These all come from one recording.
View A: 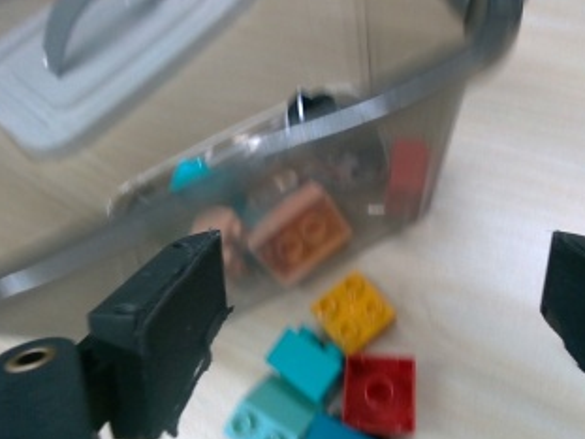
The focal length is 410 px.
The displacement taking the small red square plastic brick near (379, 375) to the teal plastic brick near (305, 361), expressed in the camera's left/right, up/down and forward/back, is 3.3 centimeters to the left, 0.8 centimeters up and 0.3 centimeters back.
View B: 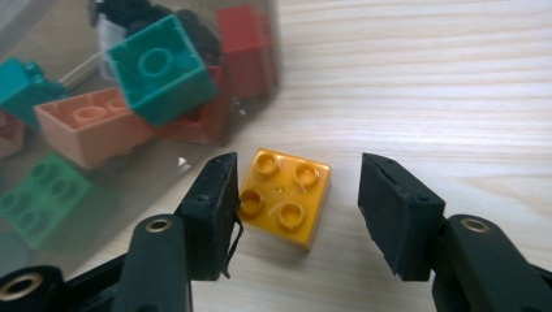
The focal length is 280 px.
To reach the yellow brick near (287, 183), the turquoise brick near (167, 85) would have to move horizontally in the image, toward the right.
